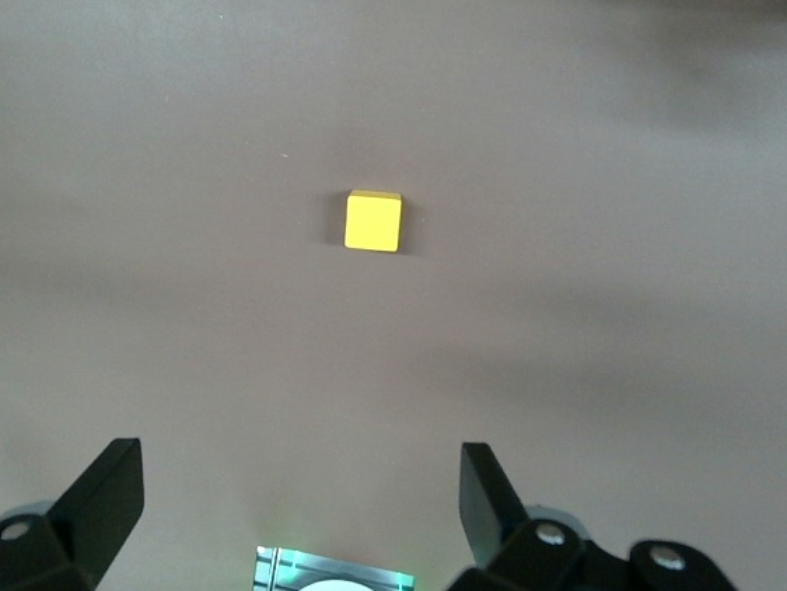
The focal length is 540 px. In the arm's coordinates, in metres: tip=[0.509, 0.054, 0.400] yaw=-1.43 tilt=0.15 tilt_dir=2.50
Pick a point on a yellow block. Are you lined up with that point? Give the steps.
Yellow block: at (374, 210)
Going straight down, the gripper lands at: (366, 239)
Offset right in the image ~ 0.008 m
Offset up in the image ~ 0.027 m
Image right, in the arm's axes = (cos(yaw), sin(yaw)) = (cos(-1.43), sin(-1.43)) = (0.140, -0.990)
Image up, in the arm's axes = (-sin(yaw), cos(yaw)) = (0.990, 0.140)
Move = offset right * image right + offset up * image up = 0.008 * (0.140, -0.990) + 0.027 * (0.990, 0.140) = (0.028, -0.004) m
Target = tip + move = (0.509, 0.054) + (0.028, -0.004) = (0.537, 0.050) m
Length of the move = sqrt(0.028**2 + (-0.004)**2) = 0.028 m
Lined up (within 0.02 m)? 0.028 >= 0.02, so no
